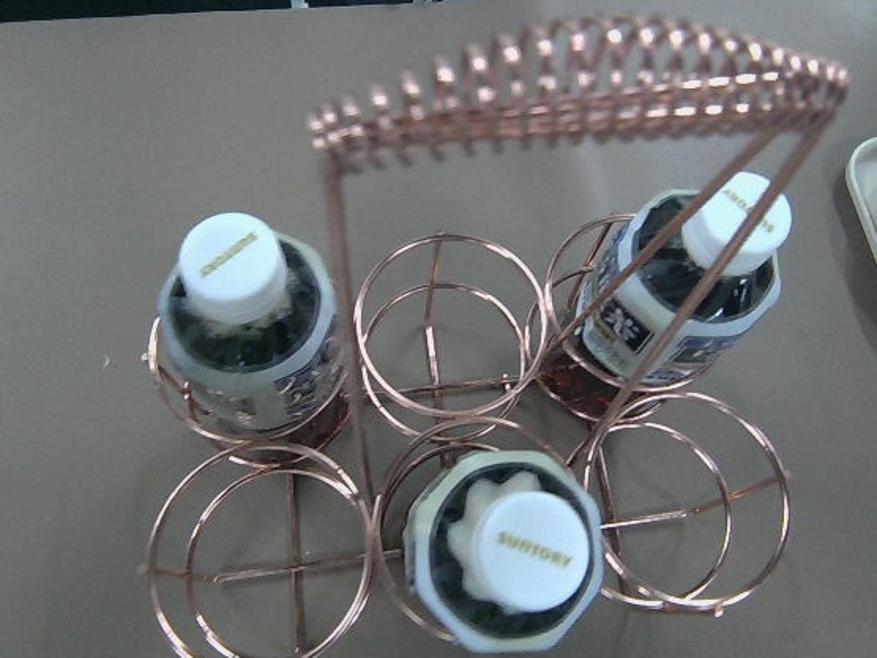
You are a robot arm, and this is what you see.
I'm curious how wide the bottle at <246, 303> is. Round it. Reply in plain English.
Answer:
Width-wise, the bottle at <246, 303> comes in at 0.06m.
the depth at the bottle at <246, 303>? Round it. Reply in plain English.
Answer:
The camera's distance to the bottle at <246, 303> comes out to 0.23m.
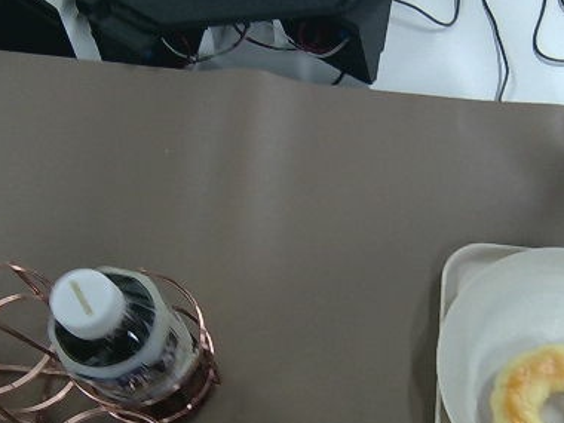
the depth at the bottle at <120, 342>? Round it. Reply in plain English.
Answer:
The camera's distance to the bottle at <120, 342> comes out to 0.34m.
